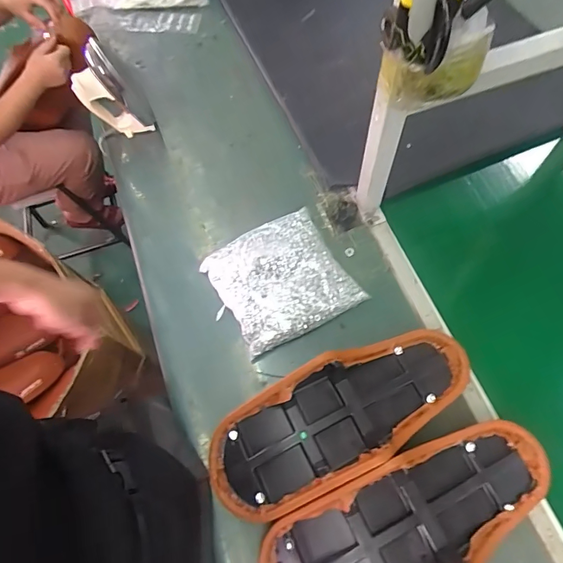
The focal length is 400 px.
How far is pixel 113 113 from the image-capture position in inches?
37.88

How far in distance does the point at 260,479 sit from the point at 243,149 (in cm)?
74.8

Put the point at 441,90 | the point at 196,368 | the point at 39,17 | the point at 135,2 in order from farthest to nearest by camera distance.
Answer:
the point at 135,2 > the point at 39,17 > the point at 196,368 > the point at 441,90

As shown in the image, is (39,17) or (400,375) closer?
(400,375)

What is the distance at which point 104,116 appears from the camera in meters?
0.966

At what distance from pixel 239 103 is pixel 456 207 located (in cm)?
63.6

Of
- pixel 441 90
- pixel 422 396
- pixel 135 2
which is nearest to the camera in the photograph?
pixel 441 90

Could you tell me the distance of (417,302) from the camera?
2.657ft

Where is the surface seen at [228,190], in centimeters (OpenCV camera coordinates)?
(-13.2, -22.6, 99.5)

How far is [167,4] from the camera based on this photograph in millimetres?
1205

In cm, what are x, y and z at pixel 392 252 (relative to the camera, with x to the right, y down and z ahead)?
(23.4, -6.1, 84.5)

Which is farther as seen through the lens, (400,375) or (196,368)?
(196,368)

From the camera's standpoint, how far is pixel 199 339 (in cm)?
80.8

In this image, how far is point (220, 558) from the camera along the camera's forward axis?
645 mm

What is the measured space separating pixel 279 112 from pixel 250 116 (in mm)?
76

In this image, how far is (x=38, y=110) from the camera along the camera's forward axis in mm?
1124

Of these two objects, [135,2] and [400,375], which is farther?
[135,2]

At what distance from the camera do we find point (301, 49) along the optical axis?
1070mm

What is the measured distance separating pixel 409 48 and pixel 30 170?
1049 millimetres

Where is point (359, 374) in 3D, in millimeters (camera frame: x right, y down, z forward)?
(135, 161, 694)

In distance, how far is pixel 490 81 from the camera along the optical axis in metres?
0.658

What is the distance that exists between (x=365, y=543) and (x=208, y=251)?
60.9 centimetres

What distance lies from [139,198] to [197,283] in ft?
0.899
